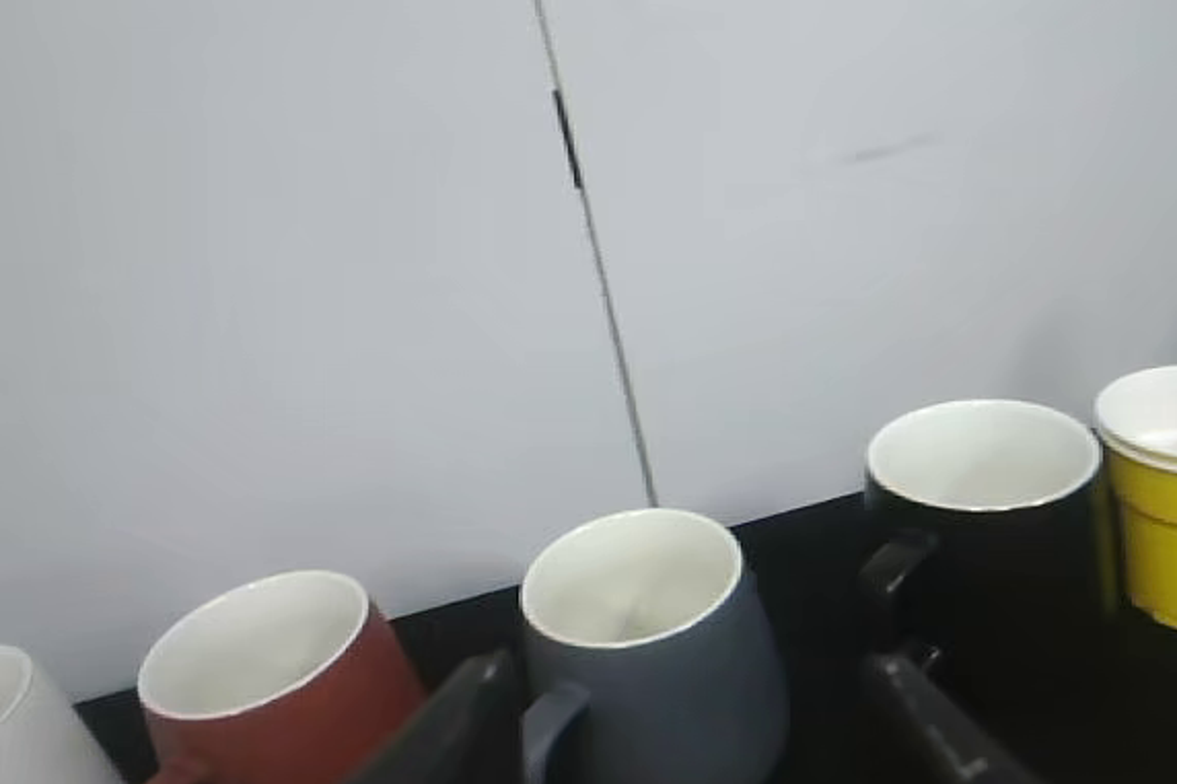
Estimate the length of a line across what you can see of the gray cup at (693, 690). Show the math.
Physical span ≈ 8.9 cm
Edges: (536, 692), (785, 690)
Span in pixels = sqrt((785 - 536)^2 + (692 - 690)^2) = 249 px
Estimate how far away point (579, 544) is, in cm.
37.5
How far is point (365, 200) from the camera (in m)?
0.426
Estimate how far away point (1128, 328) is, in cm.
53.3
